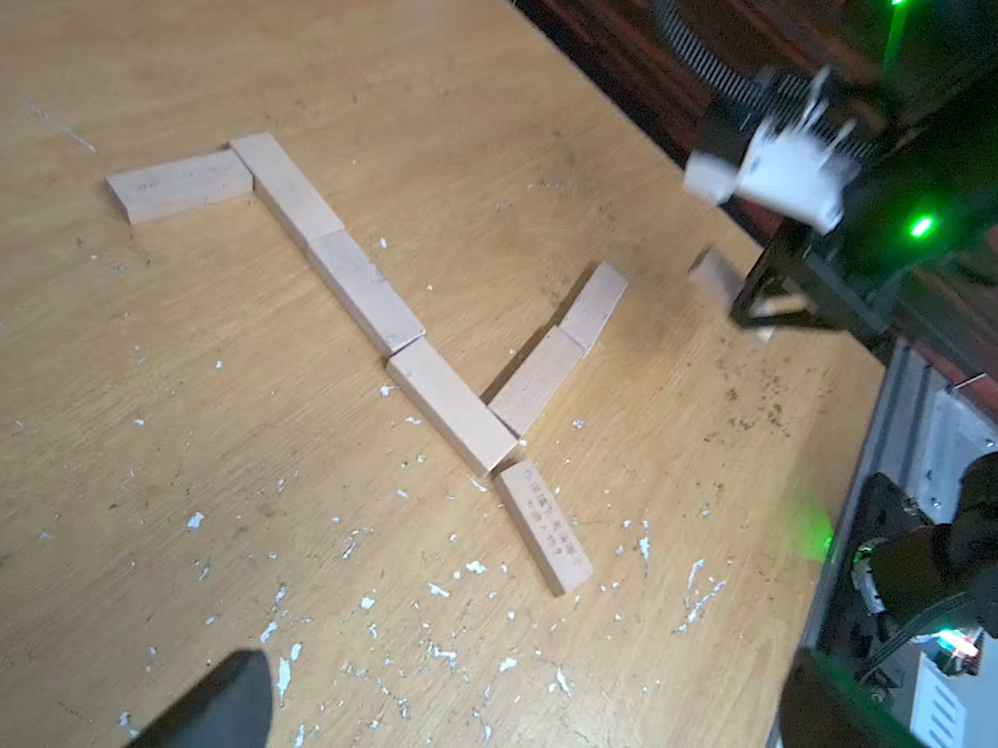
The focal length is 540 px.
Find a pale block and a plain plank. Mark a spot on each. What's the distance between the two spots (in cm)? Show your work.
Pale block: at (424, 375), depth ≈ 33.7 cm
Plain plank: at (169, 190), depth ≈ 32.7 cm
Gap in the image plane ≈ 18.8 cm
Depth gap = 33.7 - 32.7 = 1.0 cm
Total distance = √(gap in the image plane² + depth gap²) = √(18.8² + 1.0²) = 18.8 cm
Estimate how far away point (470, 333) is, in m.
0.382
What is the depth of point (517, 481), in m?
0.328
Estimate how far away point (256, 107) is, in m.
0.402
